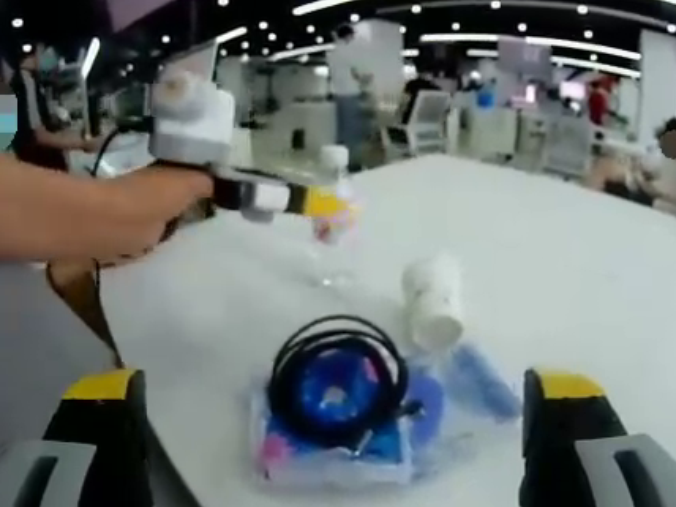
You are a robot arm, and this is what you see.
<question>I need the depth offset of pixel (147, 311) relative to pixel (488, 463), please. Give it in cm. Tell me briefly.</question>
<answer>Around 17.6 centimeters deeper.</answer>
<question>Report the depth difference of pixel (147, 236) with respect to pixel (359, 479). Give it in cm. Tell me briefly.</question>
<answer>Depth difference is 5.3 centimeters.</answer>
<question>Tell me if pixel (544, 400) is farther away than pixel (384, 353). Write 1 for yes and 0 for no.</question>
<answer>0</answer>
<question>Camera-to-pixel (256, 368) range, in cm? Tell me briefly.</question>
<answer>Around 31.1 centimeters.</answer>
